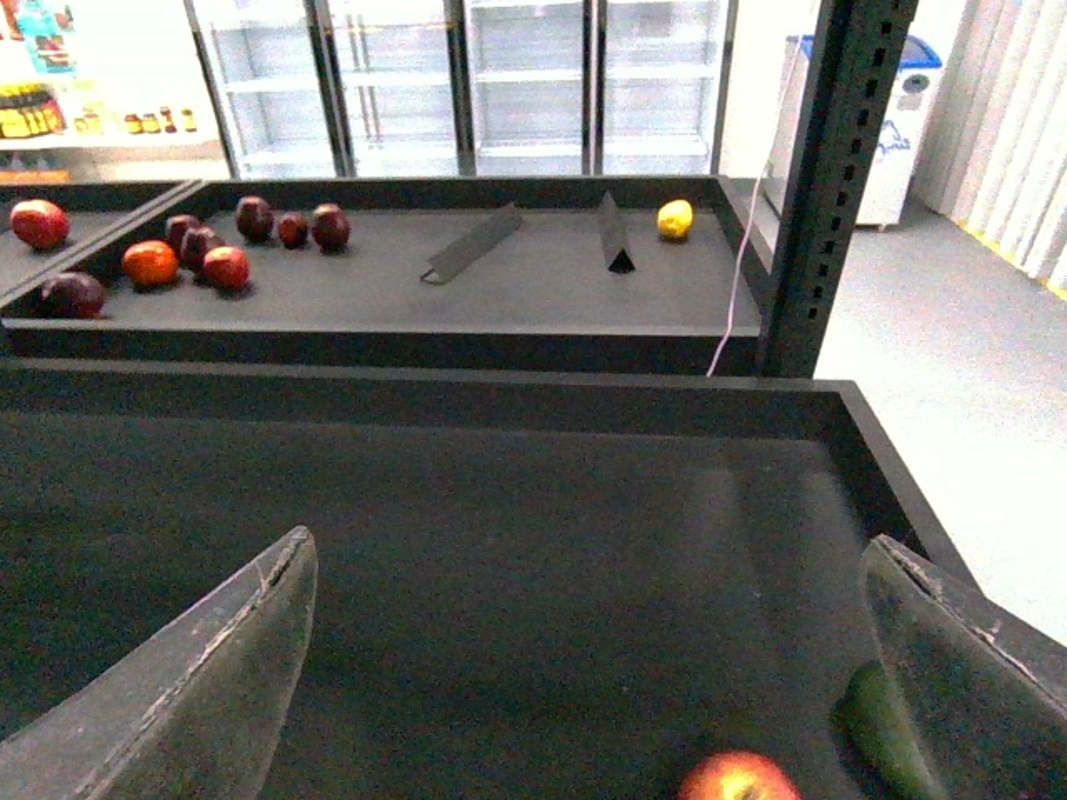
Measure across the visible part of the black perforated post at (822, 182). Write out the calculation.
Actual span: about 7.2 cm
Opposite edges: (791, 174), (862, 193)
Span in the image = sqrt((862 - 791)^2 + (193 - 174)^2) = 73 px
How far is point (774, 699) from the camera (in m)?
0.505
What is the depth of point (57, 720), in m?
0.062
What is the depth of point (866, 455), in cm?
66.3
